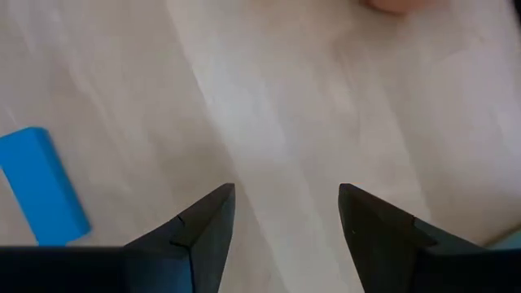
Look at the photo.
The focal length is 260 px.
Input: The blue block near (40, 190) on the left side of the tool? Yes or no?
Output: Yes.
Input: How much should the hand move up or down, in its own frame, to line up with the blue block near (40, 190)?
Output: 26 mm down.
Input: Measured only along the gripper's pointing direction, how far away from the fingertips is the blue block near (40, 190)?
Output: 47 mm.
